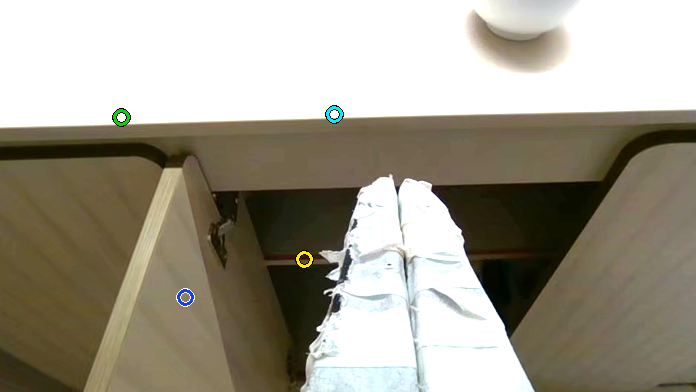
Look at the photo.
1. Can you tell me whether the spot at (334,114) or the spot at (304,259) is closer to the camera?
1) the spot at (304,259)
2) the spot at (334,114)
2
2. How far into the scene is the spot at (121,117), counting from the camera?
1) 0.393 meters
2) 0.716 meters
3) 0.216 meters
1
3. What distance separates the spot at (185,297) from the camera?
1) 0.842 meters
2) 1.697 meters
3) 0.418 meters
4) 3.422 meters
3
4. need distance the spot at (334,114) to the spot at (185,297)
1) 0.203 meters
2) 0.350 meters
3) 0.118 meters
1
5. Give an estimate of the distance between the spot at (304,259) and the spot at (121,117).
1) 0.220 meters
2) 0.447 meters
2
